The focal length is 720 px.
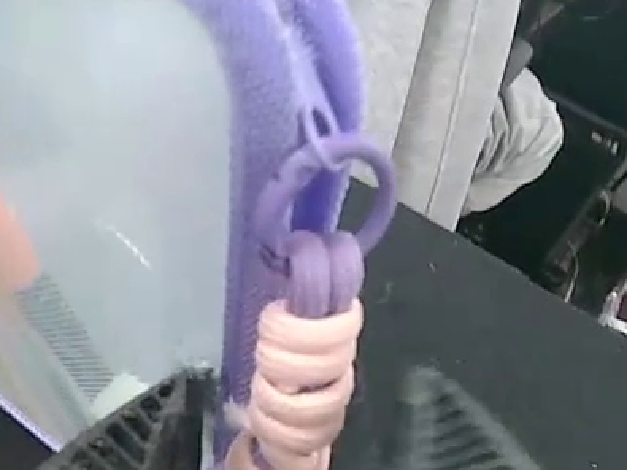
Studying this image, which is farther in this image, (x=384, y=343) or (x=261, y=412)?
(x=384, y=343)

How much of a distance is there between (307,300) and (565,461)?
243 mm

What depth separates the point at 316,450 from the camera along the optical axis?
12.5 cm

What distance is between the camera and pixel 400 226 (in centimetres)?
39.4

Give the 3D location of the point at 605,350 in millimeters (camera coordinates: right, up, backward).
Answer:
(147, -59, -376)

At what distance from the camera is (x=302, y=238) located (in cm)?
11.6

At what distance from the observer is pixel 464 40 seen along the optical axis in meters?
0.611

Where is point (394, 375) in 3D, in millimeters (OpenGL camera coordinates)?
(36, -62, -317)

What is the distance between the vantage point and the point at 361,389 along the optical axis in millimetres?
306

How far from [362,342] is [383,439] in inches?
1.91

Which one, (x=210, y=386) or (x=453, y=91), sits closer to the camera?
(x=210, y=386)

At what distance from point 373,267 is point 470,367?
0.067 m

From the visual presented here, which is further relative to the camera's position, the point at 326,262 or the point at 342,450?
the point at 342,450

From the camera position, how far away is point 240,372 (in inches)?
5.21

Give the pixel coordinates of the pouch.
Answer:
(80,167)

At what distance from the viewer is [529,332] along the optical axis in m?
0.367

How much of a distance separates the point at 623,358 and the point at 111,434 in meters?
0.327

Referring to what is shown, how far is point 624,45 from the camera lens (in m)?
1.339
